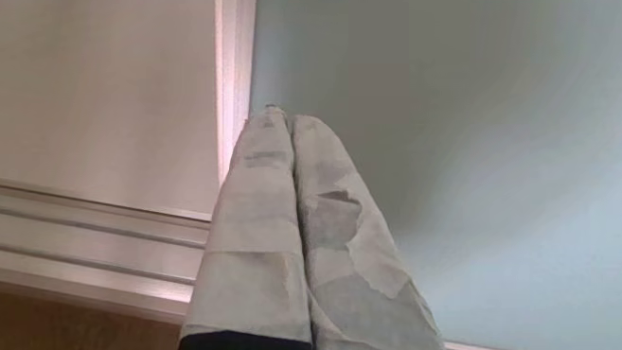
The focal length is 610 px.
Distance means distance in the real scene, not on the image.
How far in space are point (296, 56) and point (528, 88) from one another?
3.96 inches

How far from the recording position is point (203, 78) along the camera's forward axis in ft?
2.283

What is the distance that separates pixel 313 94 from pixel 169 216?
41.0 cm

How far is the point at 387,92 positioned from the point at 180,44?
51.2 centimetres

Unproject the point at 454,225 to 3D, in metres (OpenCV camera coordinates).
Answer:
(0.087, 0.031, 0.397)

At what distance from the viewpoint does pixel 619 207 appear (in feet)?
1.192

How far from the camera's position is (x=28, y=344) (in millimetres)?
643

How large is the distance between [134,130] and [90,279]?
0.179m

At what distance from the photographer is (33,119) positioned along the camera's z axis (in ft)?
2.213

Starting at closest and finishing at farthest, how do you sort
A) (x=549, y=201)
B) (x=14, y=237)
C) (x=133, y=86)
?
(x=549, y=201), (x=14, y=237), (x=133, y=86)

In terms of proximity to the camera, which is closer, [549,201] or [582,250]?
[549,201]

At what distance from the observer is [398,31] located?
24.9 centimetres

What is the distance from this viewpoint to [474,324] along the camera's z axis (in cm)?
57.3

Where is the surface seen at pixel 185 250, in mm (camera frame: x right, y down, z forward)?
(-136, 80, 643)

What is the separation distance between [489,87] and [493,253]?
0.614 ft

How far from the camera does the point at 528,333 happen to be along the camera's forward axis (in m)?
0.586

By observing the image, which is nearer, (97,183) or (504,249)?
(504,249)

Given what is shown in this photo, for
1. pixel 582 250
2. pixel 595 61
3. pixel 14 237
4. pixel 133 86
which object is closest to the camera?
pixel 595 61

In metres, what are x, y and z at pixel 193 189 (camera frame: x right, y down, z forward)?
(-0.133, 0.016, 0.672)

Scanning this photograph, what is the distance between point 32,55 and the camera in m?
0.706

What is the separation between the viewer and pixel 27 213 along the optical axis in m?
0.633

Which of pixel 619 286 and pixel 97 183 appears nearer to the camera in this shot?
pixel 619 286
